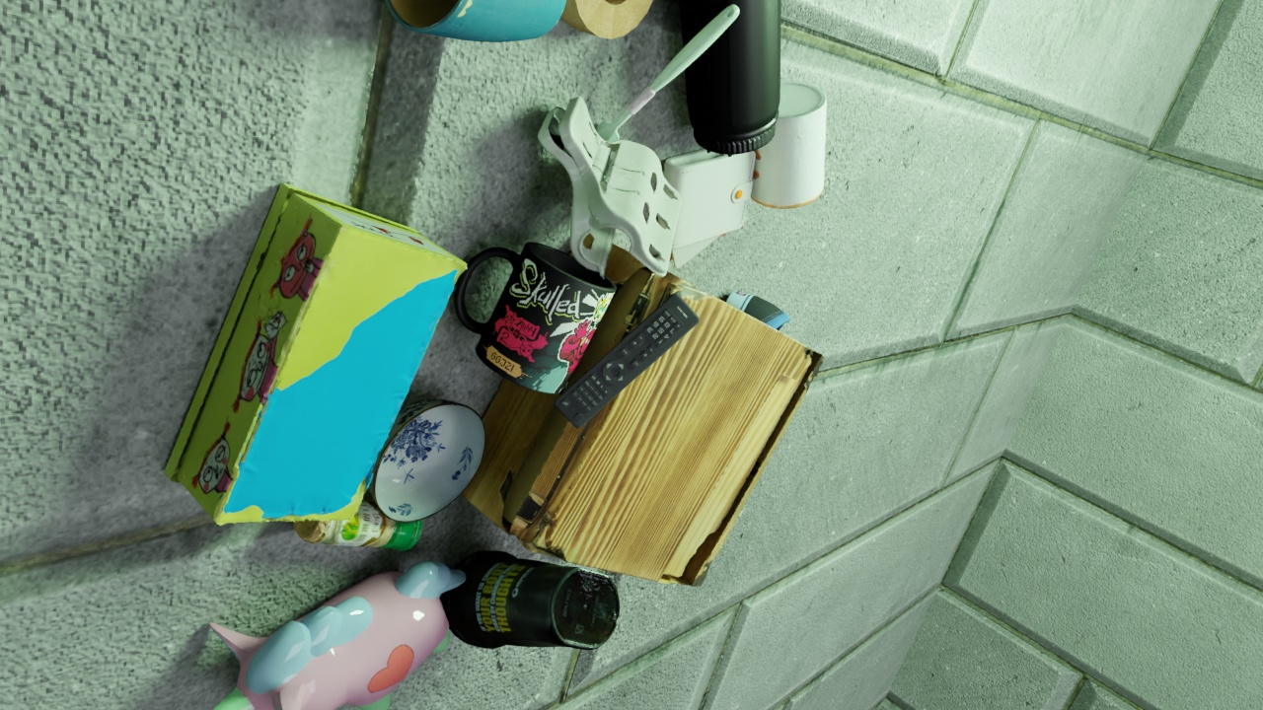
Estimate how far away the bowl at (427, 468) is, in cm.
76.3
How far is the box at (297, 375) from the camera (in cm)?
63.4
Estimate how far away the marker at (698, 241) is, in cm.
96.5
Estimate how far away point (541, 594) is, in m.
0.80
